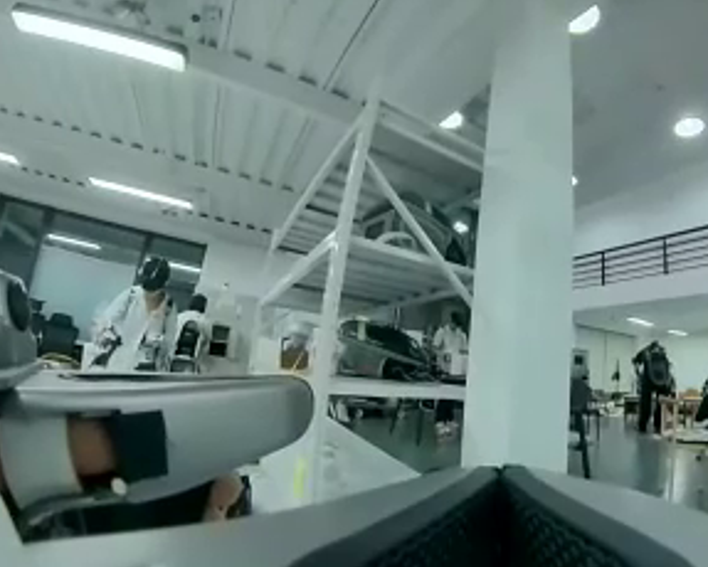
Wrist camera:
Q1. Tell me the distance from the viewpoint to the surface at x=381, y=23. Tell me briefly.
A1. 1.91 meters.

Q2. For the surface at x=687, y=109 and the surface at x=292, y=13, how much farther from the camera is the first? Answer in a sentence.
A2. It's 1.82 meters farther away.

Q3. Tell me the distance between the surface at x=687, y=109 and the surface at x=233, y=269. Tell me briefly.
A3. Straight line: 7.27 meters.

